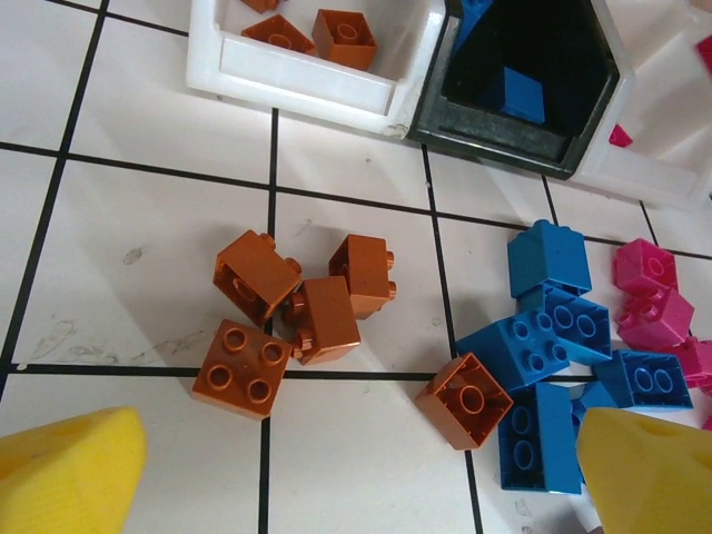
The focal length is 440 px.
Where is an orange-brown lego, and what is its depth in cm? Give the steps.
Position in the image: (240, 375)
Opposite edges: (228, 409), (256, 329)
Size in pixels = √((256 - 228)² + (409 - 329)²) = 85 px
True size ≈ 3.3 cm
Distance = focal length · true size / size in pixels = 440 · 3.3 / 85 = 17.1 cm
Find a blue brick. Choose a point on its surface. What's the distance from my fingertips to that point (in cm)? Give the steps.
Where the fingertips would meet: pixel (360, 429), depth ≈ 9.4 cm
Blue brick: pixel (520, 350), depth ≈ 20.4 cm
Forward = object depth - fingertip depth = 20.4 - 9.4 = 11.0 cm
Right of the fingertips ≈ 7.6 cm
Down from the fingertips ≈ 0.4 cm
Distance = √(forward² + right² + down²) = √(11.0² + 7.6² + 0.4²) = 13.4 cm
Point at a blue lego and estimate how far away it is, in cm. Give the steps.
Position in the image: (537, 439)
Opposite edges: (535, 384), (541, 491)
Size in pixels = √((541 - 535)² + (491 - 384)²) = 107 px
True size ≈ 4.6 cm
Distance = focal length · true size / size in pixels = 440 · 4.6 / 107 = 18.9 cm
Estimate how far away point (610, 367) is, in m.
0.251
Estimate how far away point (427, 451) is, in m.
0.209
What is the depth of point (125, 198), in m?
0.208
